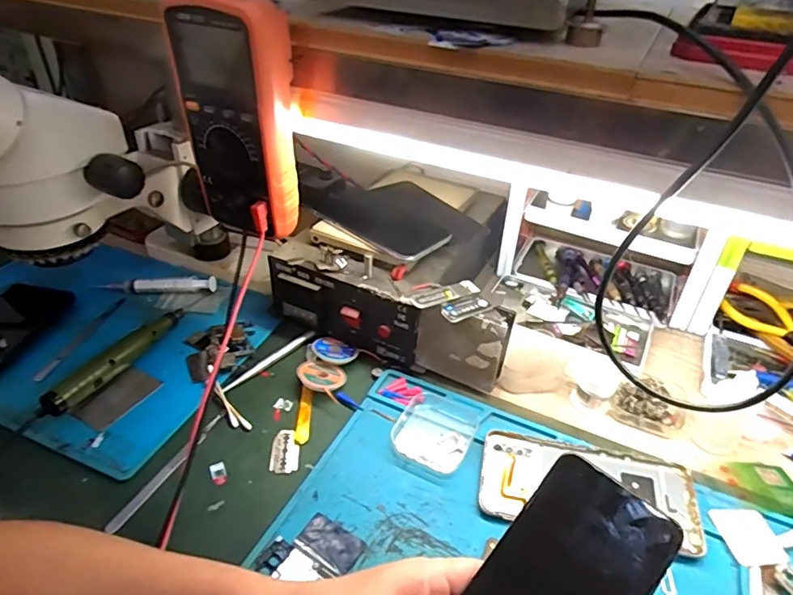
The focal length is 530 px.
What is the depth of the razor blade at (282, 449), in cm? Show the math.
Opposite edges: (286, 429), (283, 474)
True size parallel to the image plane ≈ 3.8 cm
Size in pixels = √((286 - 283)² + (474 - 429)²) = 45 px
Depth = focal length · true size / size in pixels = 530 · 3.8 / 45 = 44.8 cm
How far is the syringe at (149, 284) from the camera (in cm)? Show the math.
Opposite edges: (96, 286), (217, 284)
True size parallel to the image plane ≈ 13.7 cm
Size in pixels = √((217 - 96)² + (286 - 284)²) = 121 px
Depth = focal length · true size / size in pixels = 530 · 13.7 / 121 = 60.0 cm
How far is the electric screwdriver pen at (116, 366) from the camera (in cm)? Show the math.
Opposite edges: (37, 415), (183, 312)
True size parallel to the image plane ≈ 16.8 cm
Size in pixels = √((183 - 37)² + (415 - 312)²) = 179 px
Depth = focal length · true size / size in pixels = 530 · 16.8 / 179 = 49.7 cm
